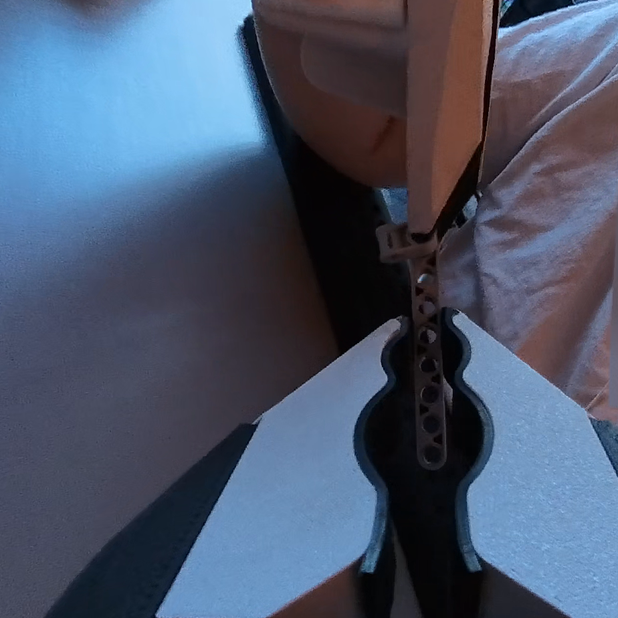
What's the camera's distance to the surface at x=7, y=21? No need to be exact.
34 cm or so.
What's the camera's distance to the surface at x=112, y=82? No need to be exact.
37 cm or so.
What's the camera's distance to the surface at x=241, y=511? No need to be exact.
8 cm or so.
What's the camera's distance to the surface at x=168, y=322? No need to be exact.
30 cm or so.
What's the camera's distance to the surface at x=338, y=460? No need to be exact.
9 cm or so.
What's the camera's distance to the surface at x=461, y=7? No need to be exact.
12 cm or so.
